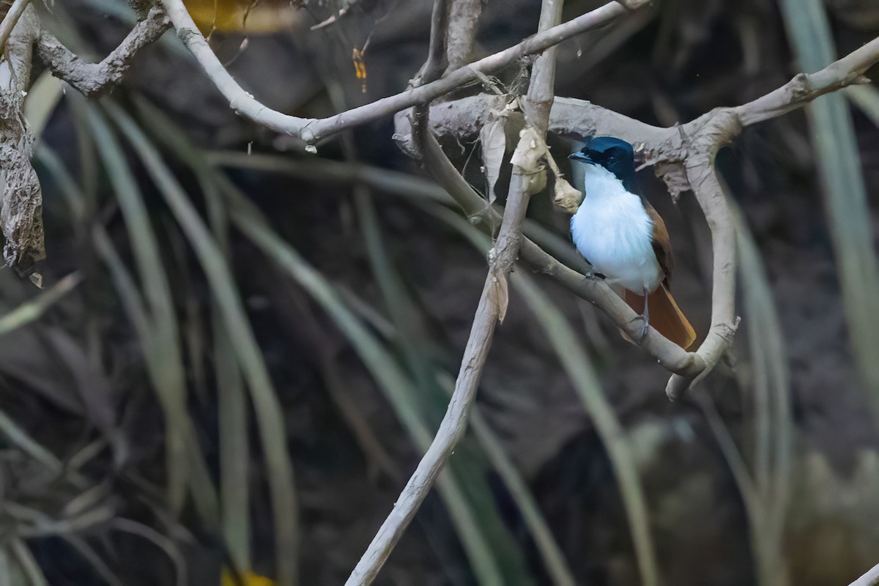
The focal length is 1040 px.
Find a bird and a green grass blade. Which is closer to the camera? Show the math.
Bird: pixel (625, 238), depth: about 65.7 cm
Green grass blade: pixel (155, 300), depth: about 88.7 cm
Compare the depths: 65.7 < 88.7
Closer: bird
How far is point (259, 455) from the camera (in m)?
0.90
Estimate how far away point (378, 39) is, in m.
0.84
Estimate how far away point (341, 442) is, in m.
0.89
